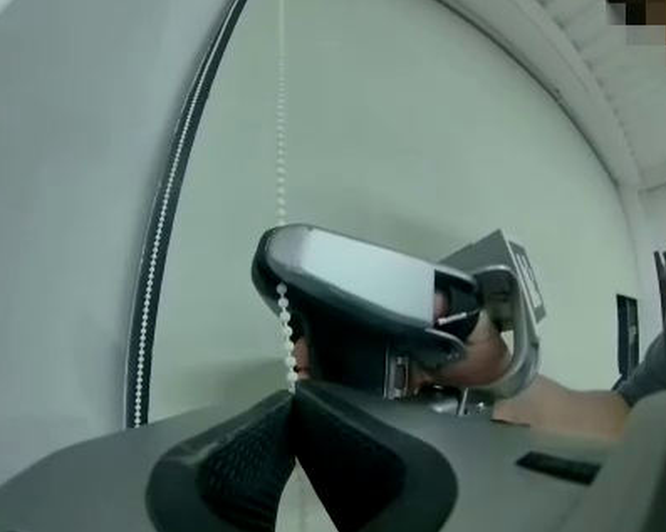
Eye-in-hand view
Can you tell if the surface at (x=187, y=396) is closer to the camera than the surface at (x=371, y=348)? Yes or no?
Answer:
No.
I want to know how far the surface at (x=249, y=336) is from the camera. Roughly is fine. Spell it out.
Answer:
Twenty-one centimetres.
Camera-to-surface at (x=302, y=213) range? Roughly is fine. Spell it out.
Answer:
Twenty-six centimetres.
